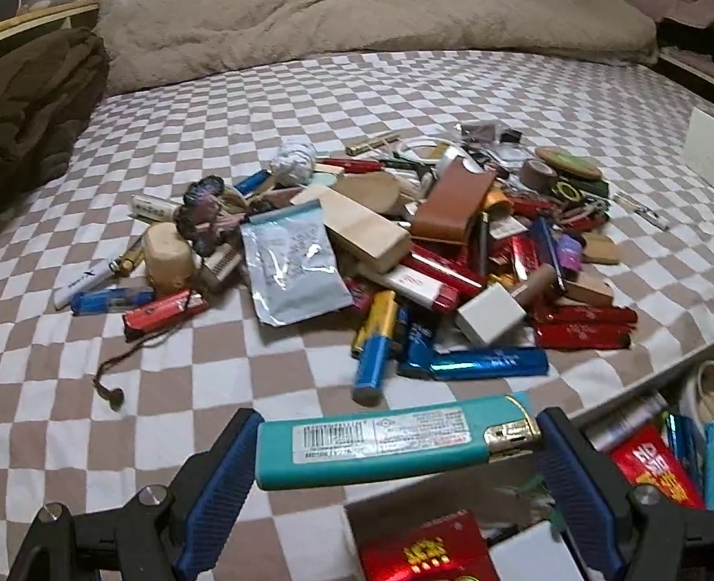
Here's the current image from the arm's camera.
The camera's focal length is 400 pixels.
What's the 3D distance the surface at 577,154 to the surface at 306,508? I need it in m.
0.576 m

Of the surface at 204,406 and the surface at 331,163, which sits deeper in the scene?
The surface at 331,163

How much distance separates the camera from the surface at 546,57? I need it in m.
1.013 m

Who's farther from the camera here, the surface at 712,222 or the surface at 208,135?
The surface at 208,135

Give an estimate of the distance between the surface at 546,57 and the surface at 204,406. I need it in m.
1.330 m

The surface at 577,154 — depth? I need it in m.
0.507 m

